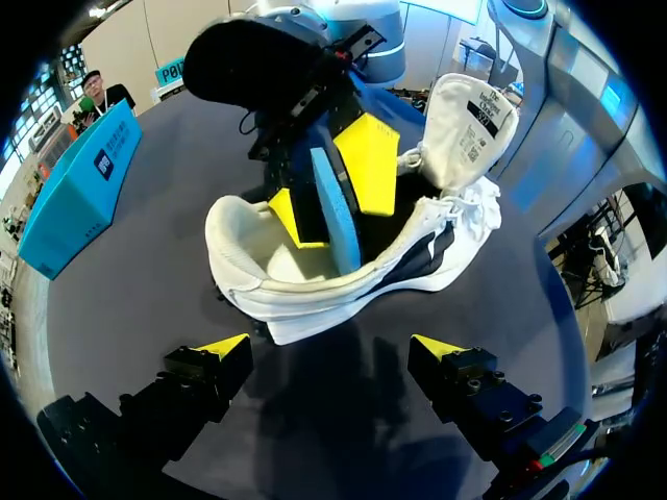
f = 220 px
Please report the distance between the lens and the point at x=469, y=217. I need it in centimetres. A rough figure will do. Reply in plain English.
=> The point at x=469, y=217 lies at roughly 16 centimetres from the camera.
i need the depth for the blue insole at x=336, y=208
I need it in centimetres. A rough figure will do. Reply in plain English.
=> The z-distance from the camera to the blue insole at x=336, y=208 is 10 centimetres.
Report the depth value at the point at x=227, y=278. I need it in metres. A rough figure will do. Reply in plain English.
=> From the lens, the point at x=227, y=278 is about 0.10 metres away.
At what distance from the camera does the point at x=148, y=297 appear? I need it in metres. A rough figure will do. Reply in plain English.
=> The z-distance from the camera to the point at x=148, y=297 is 0.19 metres.
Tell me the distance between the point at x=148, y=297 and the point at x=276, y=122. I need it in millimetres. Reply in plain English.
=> The direct distance between the point at x=148, y=297 and the point at x=276, y=122 works out to 230 millimetres.
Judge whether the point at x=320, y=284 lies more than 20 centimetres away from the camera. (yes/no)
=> No
